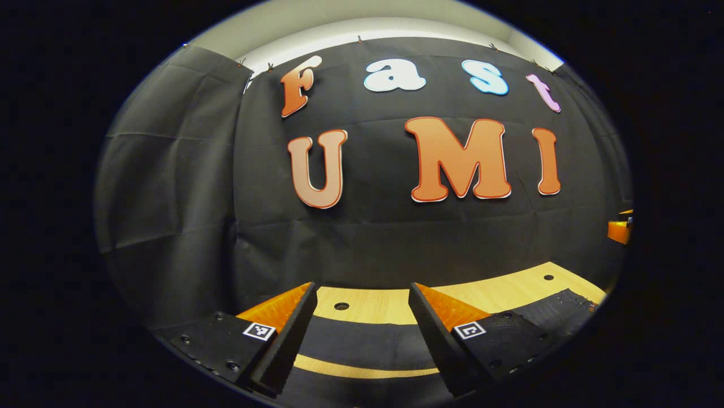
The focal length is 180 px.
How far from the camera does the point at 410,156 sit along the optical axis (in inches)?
23.20

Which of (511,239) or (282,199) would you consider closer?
(511,239)

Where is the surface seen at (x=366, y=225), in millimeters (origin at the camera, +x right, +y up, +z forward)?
(17, -73, 665)

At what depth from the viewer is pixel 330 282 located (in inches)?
30.39

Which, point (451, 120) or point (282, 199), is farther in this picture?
point (282, 199)

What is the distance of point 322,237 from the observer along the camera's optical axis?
746 millimetres

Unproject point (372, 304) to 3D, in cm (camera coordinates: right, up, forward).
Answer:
(4.1, -41.7, 59.9)

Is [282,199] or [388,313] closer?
[388,313]

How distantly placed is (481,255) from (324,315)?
63.8 centimetres

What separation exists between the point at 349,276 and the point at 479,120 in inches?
35.79

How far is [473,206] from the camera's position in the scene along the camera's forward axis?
549 mm

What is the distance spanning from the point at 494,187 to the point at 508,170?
10.7 cm

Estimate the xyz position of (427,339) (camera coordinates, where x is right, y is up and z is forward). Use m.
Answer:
(0.042, -0.096, 0.081)

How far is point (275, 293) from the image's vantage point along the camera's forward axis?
0.763 metres

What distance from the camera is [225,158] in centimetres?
61.4

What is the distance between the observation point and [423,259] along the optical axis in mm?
641

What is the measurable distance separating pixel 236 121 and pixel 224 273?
0.824 metres

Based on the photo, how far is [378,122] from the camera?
1.963 feet

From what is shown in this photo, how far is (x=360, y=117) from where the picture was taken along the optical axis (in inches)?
24.17

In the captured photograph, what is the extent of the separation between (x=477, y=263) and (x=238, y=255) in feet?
3.457

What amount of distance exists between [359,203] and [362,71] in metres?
0.682
